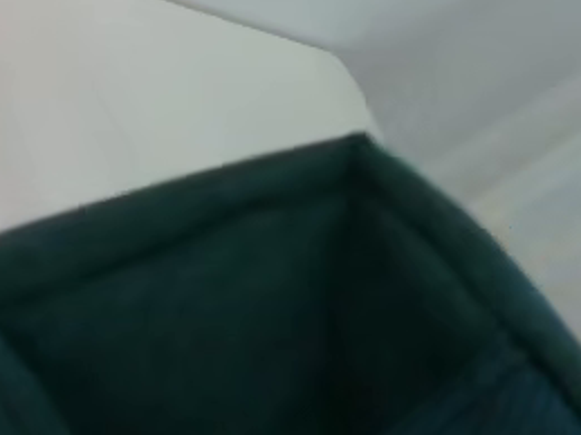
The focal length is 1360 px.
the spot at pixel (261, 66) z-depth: 0.783 m.
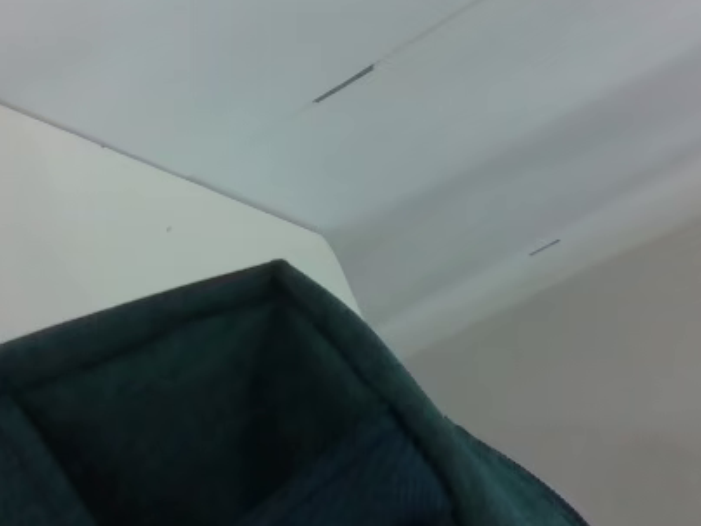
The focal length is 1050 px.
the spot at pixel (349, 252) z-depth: 0.991 m.
